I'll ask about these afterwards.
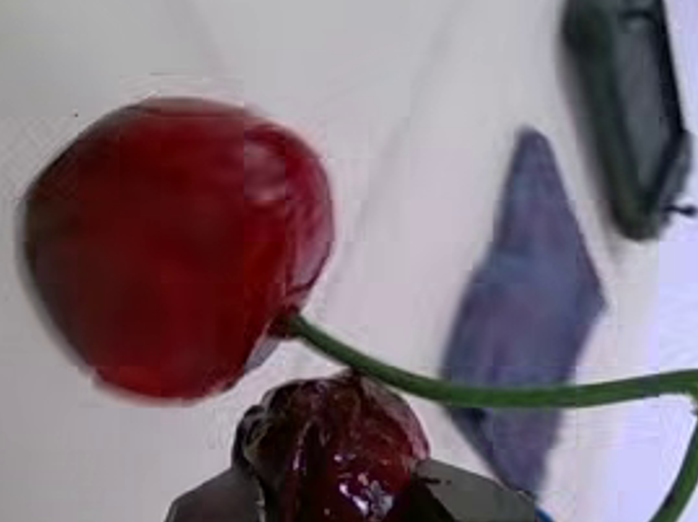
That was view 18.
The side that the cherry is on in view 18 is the left.
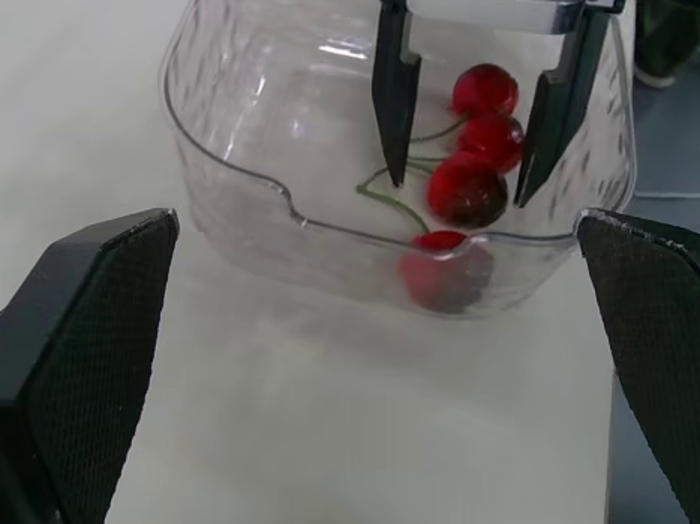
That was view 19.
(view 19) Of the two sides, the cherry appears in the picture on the right.
